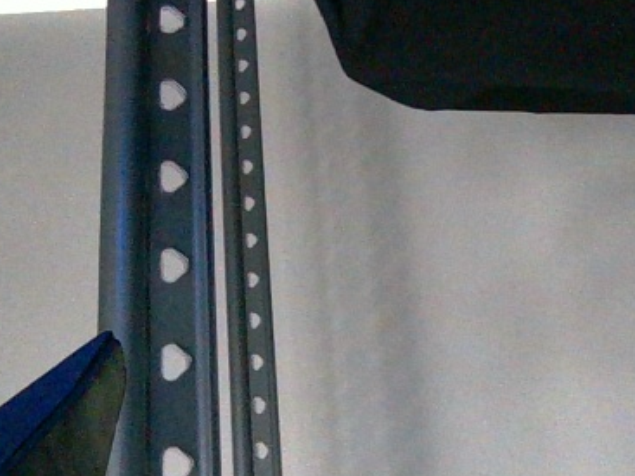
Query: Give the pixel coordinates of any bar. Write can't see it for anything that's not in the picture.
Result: (170, 257)
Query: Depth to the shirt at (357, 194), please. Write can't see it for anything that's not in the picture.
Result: can't see it
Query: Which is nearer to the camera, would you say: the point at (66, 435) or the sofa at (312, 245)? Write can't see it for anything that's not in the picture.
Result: can't see it
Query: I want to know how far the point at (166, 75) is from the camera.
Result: 41.7 cm
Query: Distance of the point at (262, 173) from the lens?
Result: 84.2 cm
